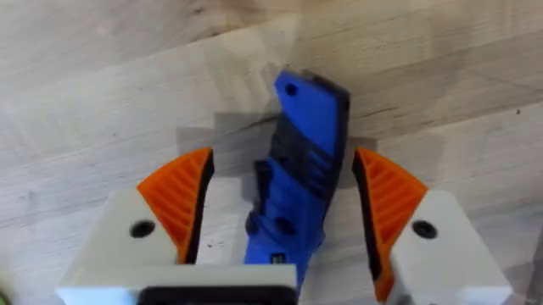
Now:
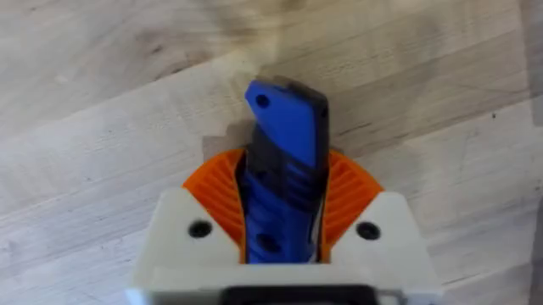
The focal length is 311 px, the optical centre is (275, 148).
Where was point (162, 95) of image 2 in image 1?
[198, 57]
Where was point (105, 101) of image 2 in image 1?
[141, 57]
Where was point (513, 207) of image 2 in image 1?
[524, 206]
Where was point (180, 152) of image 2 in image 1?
[208, 116]
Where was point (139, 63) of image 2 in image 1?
[179, 23]
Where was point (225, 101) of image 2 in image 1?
[258, 70]
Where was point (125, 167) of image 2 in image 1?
[151, 126]
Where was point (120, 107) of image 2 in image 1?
[155, 65]
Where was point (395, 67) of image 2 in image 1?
[430, 53]
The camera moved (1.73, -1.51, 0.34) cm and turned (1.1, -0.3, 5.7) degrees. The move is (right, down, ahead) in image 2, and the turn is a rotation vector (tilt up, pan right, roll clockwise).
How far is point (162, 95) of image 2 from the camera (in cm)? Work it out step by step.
Same point in image 1: (198, 57)
Lens distortion: small
With the camera's turn undone = (198, 57) rotated by (-1.1, 0.3, -5.7) degrees = (192, 71)
Parallax in x = 192 - 162 = 30 px
Pixels from centre = 192 - 275 = -83 px
Depth = (focal length × move right - pixels from centre × move ahead) / parallax = (311 × 1.73 - (-83) × 0.34) / 30 = (538.03 - (-28.22)) / 30 = 566.25 / 30 = 18.9 cm
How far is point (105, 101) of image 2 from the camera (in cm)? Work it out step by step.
Same point in image 1: (141, 57)
Lens distortion: small
With the camera's turn undone = (141, 57) rotated by (-1.1, 0.3, -5.7) degrees = (136, 77)
Parallax in x = 136 - 105 = 31 px
Pixels from centre = 136 - 275 = -139 px
Depth = (focal length × move right - pixels from centre × move ahead) / parallax = (311 × 1.73 - (-139) × 0.34) / 31 = (538.03 - (-47.26)) / 31 = 585.29 / 31 = 18.9 cm
